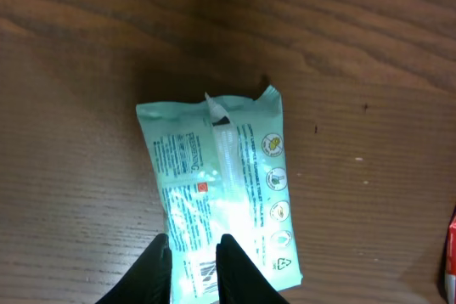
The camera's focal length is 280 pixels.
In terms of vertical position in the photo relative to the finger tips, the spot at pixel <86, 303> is further down.
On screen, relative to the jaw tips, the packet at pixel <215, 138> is higher.
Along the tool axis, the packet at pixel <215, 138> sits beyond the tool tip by 6.5 cm.
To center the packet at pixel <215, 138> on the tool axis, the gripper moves 1.3 cm to the right and 1.3 cm up.
